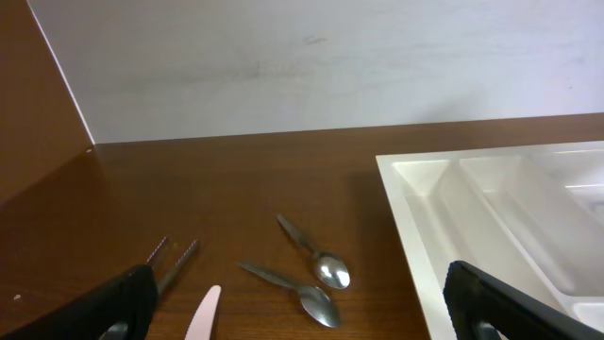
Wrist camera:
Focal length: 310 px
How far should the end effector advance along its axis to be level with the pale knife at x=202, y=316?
Approx. 11.7 cm.

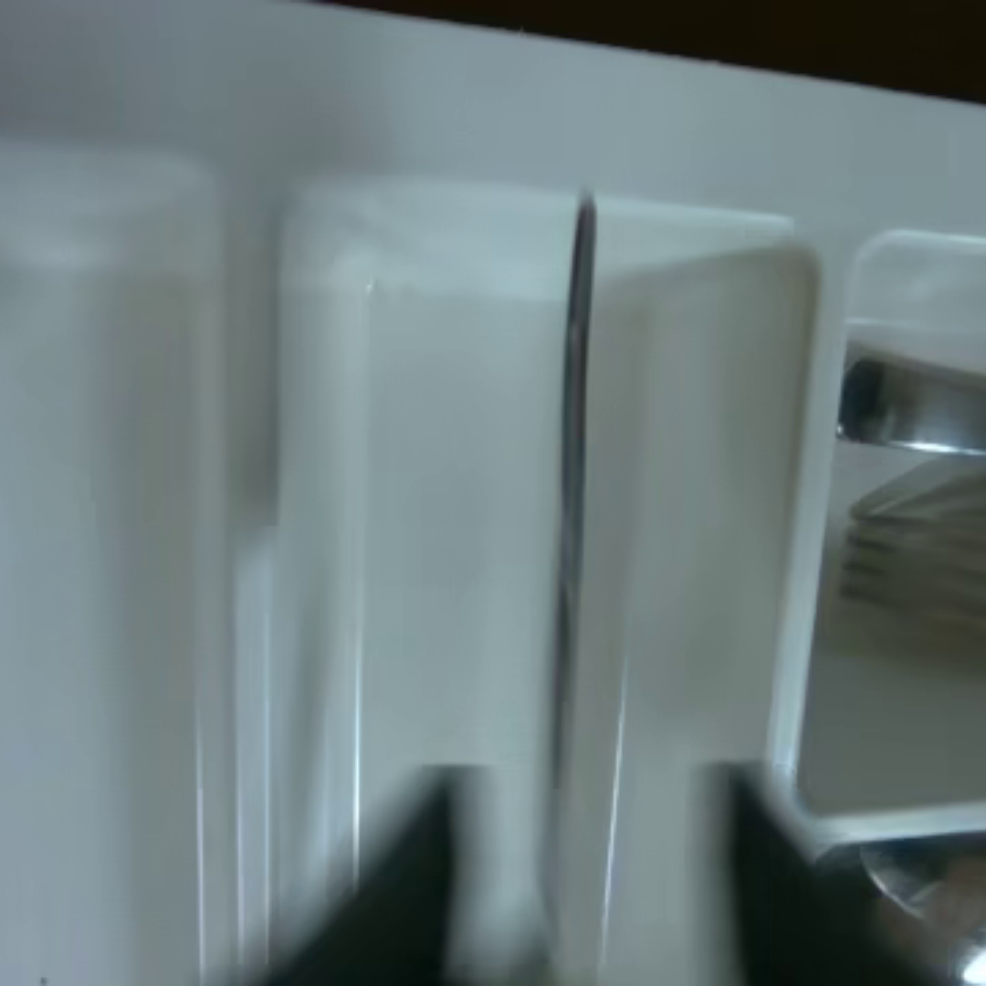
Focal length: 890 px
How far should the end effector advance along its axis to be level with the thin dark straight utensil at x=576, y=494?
Approx. 9.2 cm.

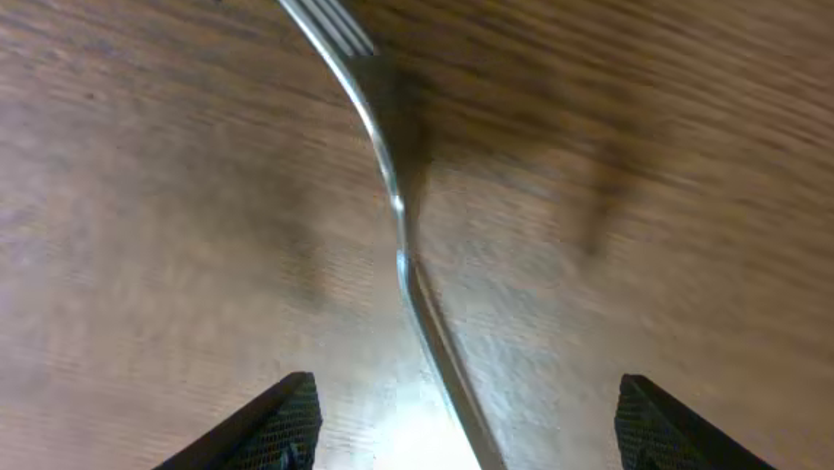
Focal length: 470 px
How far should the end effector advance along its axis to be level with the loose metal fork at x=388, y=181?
Approx. 2.9 cm.

